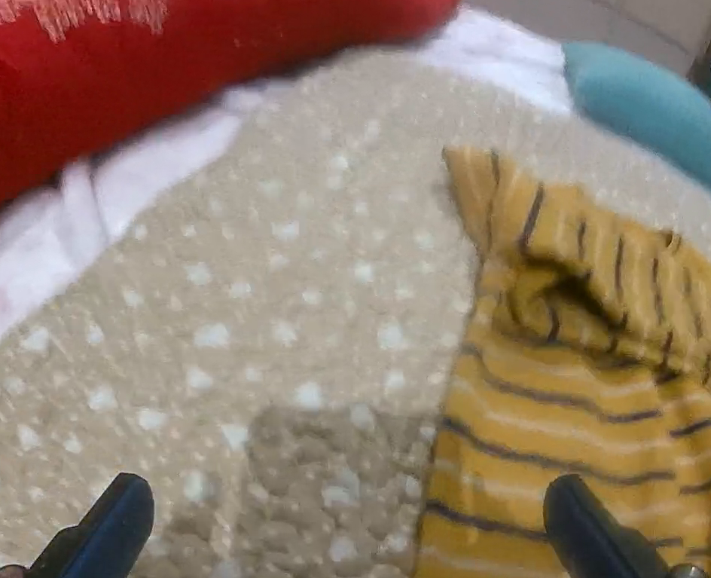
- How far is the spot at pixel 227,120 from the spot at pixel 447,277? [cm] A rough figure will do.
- 24 centimetres.
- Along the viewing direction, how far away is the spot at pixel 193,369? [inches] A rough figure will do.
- 8 inches.
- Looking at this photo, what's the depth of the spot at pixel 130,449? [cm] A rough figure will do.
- 17 centimetres.
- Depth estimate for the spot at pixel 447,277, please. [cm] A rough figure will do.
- 30 centimetres.
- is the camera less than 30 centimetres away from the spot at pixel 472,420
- Yes.
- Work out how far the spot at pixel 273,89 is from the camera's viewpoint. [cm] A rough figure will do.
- 44 centimetres.
